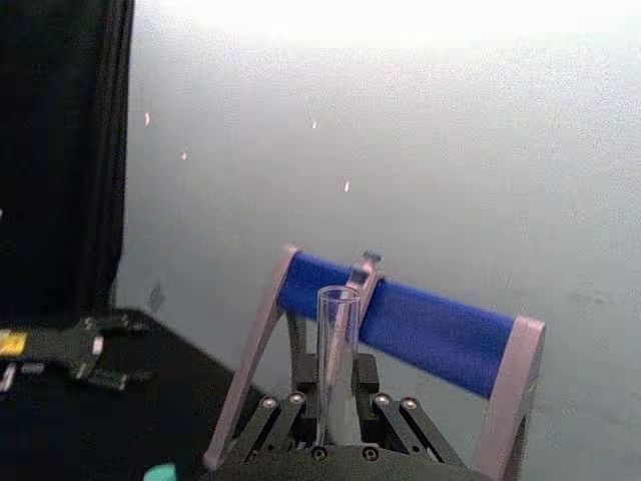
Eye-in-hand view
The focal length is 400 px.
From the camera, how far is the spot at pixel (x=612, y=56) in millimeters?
365
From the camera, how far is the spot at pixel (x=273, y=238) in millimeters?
659
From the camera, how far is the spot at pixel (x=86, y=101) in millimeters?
947
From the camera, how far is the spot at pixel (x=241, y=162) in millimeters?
715
